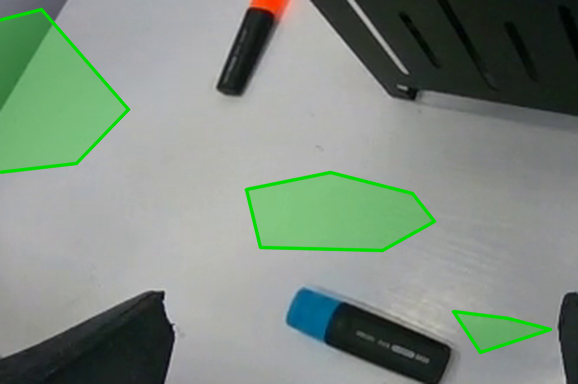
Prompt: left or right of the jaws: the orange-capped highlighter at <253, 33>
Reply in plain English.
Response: Confirmed: left.

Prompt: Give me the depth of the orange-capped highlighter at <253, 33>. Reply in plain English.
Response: Depth: 53.8 cm.

